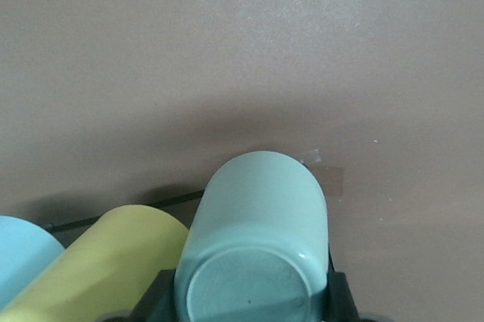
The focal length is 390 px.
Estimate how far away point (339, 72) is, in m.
0.279
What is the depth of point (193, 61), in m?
0.272
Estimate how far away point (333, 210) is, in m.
0.302
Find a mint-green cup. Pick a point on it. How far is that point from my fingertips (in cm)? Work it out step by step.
Where the fingertips would meet: at (254, 291), depth: about 16.4 cm
Mint-green cup: at (254, 259), depth: about 13.5 cm
Forward = object depth - fingertip depth = 13.5 - 16.4 = -2.9 cm
Right of the fingertips: about 0.2 cm
Down from the fingertips: about -2.2 cm
Straight-line distance = sqrt(forward^2 + right^2 + down^2) = sqrt((-2.9)^2 + 0.2^2 + (-2.2)^2) = 3.6 cm
